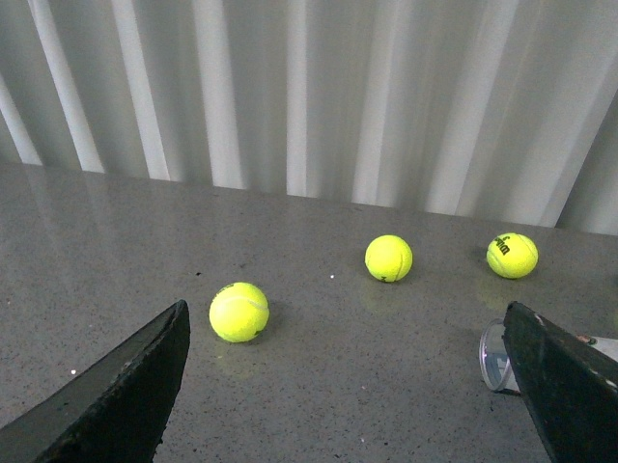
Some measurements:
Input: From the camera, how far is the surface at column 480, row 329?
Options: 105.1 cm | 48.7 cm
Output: 48.7 cm
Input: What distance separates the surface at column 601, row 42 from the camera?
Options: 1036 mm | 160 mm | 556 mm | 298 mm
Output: 556 mm
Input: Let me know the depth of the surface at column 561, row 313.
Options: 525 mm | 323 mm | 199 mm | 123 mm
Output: 525 mm
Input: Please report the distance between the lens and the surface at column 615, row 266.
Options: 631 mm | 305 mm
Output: 631 mm
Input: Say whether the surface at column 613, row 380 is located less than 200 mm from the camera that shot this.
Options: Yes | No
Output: Yes
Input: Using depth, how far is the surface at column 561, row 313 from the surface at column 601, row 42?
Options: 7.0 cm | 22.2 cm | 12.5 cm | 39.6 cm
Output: 39.6 cm
